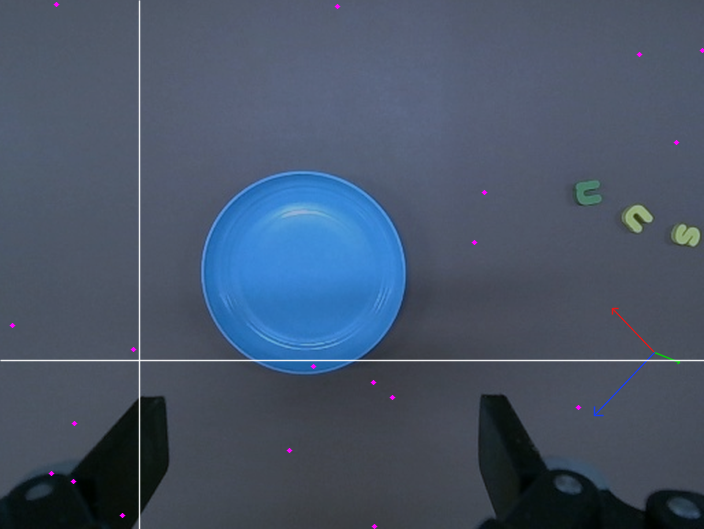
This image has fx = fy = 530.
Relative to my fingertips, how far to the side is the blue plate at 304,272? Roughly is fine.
About 4 cm left.
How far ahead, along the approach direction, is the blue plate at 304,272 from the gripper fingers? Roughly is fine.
36 cm ahead.
